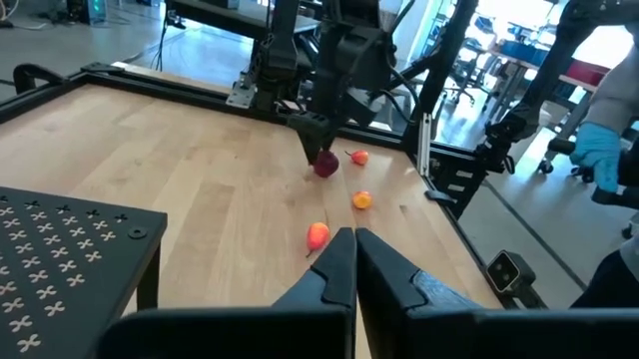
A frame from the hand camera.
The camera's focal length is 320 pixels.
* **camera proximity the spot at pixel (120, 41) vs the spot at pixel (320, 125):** spot at pixel (320, 125)
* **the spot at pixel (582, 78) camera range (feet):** 11.0
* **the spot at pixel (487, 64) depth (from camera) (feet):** 15.5
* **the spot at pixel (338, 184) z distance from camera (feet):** 1.9
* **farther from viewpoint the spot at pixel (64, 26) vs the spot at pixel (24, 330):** spot at pixel (64, 26)
